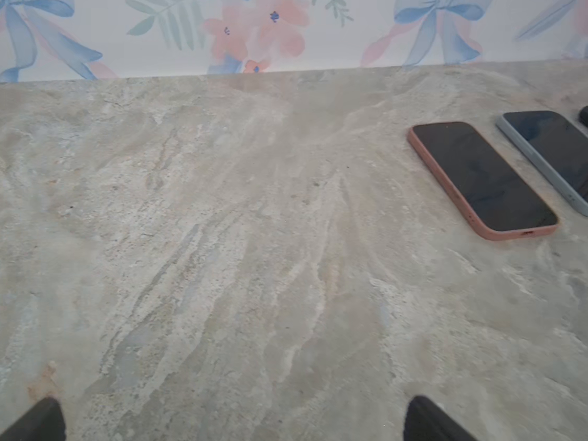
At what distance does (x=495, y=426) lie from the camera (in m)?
0.24

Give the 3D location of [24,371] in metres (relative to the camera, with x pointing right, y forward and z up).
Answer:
(-0.176, 0.205, -0.093)

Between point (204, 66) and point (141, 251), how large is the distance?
32.7 centimetres

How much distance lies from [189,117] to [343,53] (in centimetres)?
26.7

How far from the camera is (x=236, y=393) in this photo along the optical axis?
0.724ft

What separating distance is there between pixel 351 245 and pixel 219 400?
15.8 cm

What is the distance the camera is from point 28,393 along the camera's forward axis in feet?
0.65

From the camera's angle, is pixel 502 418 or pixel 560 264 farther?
pixel 560 264

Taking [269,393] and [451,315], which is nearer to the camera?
[269,393]

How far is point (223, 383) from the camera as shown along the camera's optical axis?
22.3cm

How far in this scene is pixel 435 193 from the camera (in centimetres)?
36.9

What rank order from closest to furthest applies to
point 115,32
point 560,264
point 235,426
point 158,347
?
1. point 235,426
2. point 158,347
3. point 560,264
4. point 115,32

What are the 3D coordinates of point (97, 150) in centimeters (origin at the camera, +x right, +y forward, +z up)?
(-21.5, 35.2, 7.2)

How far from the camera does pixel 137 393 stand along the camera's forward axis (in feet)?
0.69

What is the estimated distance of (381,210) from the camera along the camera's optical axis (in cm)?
34.5

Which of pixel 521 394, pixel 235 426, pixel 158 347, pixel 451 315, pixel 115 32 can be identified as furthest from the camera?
pixel 115 32

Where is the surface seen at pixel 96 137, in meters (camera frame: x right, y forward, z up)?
(-0.225, 0.365, 0.088)

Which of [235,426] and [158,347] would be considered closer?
[235,426]

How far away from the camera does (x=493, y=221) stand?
0.34 metres

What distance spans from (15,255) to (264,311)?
20.8 centimetres

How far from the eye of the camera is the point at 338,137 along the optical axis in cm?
41.4

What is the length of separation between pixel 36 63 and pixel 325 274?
48.1cm

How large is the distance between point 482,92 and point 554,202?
19.3cm
